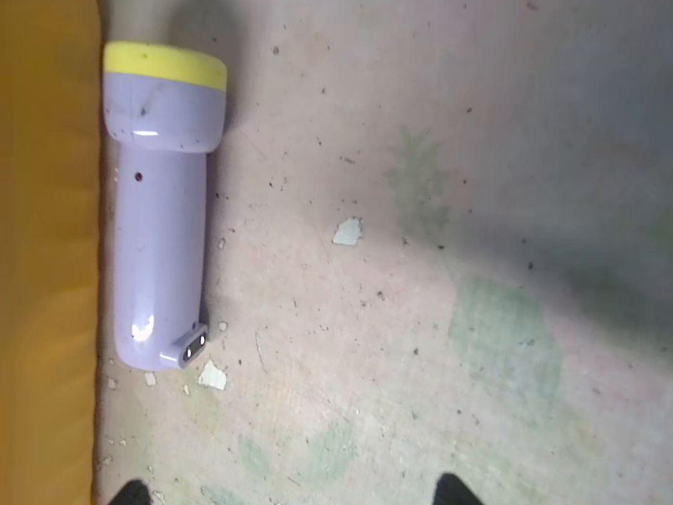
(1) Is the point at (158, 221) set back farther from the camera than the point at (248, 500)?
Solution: No.
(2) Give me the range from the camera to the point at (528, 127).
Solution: 6 inches.
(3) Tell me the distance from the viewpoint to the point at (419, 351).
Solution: 6 inches.
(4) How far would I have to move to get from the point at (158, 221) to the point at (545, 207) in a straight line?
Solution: 5 inches.
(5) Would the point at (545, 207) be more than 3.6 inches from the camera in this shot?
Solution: Yes.
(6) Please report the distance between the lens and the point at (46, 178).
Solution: 6 inches.
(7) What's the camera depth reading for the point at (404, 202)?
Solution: 6 inches.
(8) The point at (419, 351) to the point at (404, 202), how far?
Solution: 2 inches.
